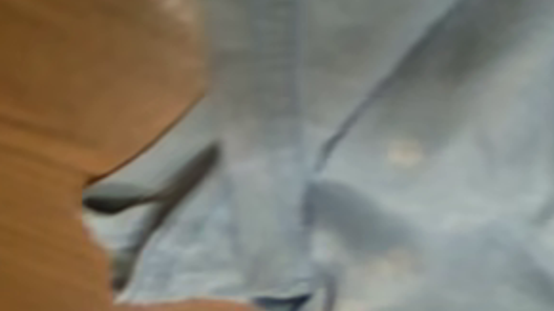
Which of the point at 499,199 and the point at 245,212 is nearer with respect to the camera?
the point at 499,199

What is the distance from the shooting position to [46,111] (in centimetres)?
19.9

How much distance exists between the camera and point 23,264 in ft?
0.825

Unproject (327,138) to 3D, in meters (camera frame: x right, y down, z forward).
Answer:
(0.015, -0.005, 0.181)

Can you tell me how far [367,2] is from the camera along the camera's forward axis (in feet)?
0.512

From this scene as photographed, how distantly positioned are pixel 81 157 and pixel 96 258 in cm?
5.1

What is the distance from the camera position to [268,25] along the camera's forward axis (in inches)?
6.49

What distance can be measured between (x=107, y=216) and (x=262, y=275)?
5.8cm

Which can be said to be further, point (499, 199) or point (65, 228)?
point (65, 228)

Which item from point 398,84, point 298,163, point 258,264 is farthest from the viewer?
point 258,264

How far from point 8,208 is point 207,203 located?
77 millimetres

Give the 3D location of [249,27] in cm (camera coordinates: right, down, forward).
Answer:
(-0.7, -3.3, 16.6)

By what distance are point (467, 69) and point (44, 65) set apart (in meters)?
0.120

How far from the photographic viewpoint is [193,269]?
0.229m

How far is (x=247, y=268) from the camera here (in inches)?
8.64

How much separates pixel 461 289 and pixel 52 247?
15.3 centimetres

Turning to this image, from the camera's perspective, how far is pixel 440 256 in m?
0.204

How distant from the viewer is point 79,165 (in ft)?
0.692

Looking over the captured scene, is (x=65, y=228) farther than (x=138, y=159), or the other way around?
(x=65, y=228)

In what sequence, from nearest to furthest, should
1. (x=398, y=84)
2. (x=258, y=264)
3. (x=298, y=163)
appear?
(x=398, y=84) < (x=298, y=163) < (x=258, y=264)

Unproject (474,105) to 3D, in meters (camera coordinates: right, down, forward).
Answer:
(0.053, -0.013, 0.164)

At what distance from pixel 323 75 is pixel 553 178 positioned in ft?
0.237

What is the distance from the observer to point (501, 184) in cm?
17.7
